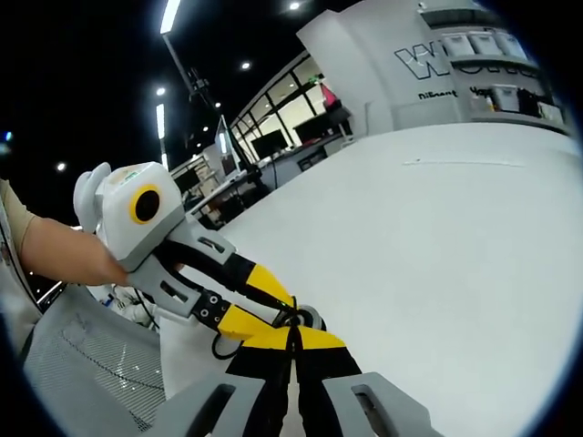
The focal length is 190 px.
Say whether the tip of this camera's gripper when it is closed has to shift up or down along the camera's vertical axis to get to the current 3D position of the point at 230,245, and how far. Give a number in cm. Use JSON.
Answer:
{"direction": "up", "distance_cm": 5.0}

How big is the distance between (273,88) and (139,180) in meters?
4.266

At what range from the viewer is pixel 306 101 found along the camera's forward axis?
3.010 metres

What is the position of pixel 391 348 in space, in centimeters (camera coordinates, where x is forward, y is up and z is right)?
(10.2, -8.1, 6.7)

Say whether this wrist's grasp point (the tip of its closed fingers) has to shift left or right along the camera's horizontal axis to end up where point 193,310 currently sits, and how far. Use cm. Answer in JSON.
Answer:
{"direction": "left", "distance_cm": 7.3}

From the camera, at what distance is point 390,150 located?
20.12 inches

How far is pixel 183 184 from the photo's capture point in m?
3.007

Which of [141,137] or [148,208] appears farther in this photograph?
[141,137]

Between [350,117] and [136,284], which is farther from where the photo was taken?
[350,117]

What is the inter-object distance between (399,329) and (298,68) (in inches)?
152.88

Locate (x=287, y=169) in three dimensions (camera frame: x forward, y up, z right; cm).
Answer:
(196.0, 64.6, -6.8)

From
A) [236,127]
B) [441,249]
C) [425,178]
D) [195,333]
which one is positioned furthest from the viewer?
[236,127]

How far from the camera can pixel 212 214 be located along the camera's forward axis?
10.718ft

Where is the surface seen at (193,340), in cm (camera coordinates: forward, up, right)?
(18.7, -13.5, -12.4)

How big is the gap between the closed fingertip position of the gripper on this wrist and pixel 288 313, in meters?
0.020

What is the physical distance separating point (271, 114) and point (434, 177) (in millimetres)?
4288

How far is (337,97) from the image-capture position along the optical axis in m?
1.933

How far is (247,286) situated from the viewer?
14.1cm

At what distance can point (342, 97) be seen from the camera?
188.6cm

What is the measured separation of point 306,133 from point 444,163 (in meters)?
2.940

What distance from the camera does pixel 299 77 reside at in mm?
2725

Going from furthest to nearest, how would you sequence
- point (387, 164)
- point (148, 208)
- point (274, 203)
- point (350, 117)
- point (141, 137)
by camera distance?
1. point (141, 137)
2. point (350, 117)
3. point (274, 203)
4. point (387, 164)
5. point (148, 208)

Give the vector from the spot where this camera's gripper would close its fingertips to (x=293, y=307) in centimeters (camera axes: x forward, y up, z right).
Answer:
(1.4, 0.3, -0.4)

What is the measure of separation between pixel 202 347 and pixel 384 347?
0.187 m

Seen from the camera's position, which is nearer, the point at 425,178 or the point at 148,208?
the point at 148,208

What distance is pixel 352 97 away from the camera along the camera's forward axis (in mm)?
1787

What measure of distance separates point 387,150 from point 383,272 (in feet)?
1.703
